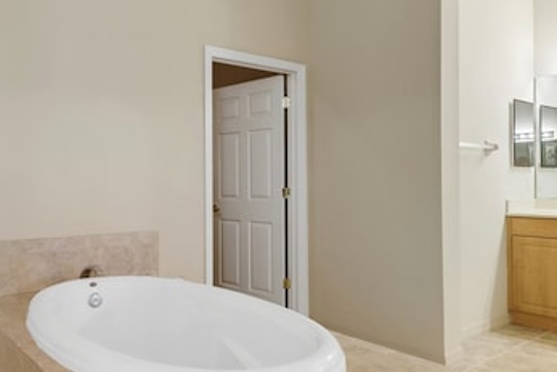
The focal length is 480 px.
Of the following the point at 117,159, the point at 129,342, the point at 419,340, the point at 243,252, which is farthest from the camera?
the point at 243,252

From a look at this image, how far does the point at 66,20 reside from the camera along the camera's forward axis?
2395 mm

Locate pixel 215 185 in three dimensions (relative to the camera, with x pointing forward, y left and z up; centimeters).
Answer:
(417, 56, 0)

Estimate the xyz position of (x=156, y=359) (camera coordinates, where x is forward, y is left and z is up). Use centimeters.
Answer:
(204, 54, -77)

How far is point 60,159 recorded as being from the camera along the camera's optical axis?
7.74 ft

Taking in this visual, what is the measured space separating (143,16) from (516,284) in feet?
11.0

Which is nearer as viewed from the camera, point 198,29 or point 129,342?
point 129,342

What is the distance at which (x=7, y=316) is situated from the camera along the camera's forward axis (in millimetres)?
1815

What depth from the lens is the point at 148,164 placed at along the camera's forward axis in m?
2.74

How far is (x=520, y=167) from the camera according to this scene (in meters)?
4.21

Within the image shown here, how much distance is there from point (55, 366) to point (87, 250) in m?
1.21

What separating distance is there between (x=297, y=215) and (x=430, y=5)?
5.15ft

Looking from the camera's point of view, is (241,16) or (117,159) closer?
(117,159)

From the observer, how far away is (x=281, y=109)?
143 inches

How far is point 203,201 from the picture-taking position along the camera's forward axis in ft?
9.83

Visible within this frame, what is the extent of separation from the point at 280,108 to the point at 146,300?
194cm

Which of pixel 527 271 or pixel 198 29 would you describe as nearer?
pixel 198 29

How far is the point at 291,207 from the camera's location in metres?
3.63

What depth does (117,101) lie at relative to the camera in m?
2.60

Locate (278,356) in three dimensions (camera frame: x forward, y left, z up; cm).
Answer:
(163, 1, -58)

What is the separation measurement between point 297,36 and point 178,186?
1.53 m

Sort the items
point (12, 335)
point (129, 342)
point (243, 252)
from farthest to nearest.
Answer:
point (243, 252) > point (129, 342) > point (12, 335)

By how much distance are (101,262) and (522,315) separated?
322 cm
